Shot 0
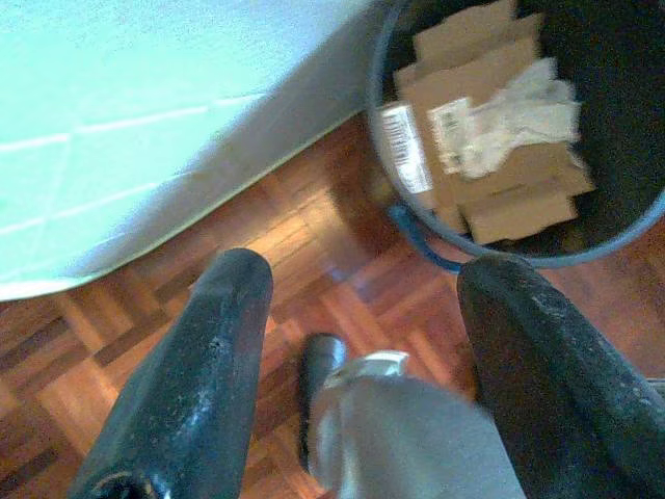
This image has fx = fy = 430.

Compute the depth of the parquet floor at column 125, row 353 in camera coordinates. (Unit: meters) about 0.608 meters
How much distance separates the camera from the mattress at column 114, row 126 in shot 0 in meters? about 0.267 meters
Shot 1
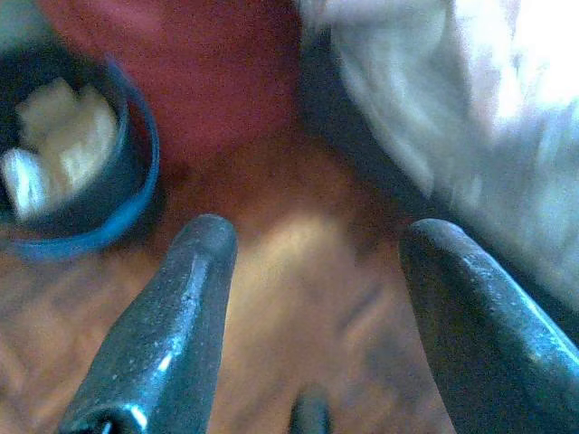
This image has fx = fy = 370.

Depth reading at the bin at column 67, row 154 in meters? about 0.627 meters
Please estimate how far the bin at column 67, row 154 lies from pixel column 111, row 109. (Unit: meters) about 0.111 meters
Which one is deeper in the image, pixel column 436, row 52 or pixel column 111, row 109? pixel column 111, row 109
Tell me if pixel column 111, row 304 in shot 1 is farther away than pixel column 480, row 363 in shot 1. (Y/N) Y
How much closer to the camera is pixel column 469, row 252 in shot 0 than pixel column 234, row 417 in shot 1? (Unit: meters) 0.229 meters
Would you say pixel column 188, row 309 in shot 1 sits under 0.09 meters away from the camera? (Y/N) Y
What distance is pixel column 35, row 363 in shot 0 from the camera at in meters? about 0.605 meters
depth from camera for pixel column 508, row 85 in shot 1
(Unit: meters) about 0.384 meters
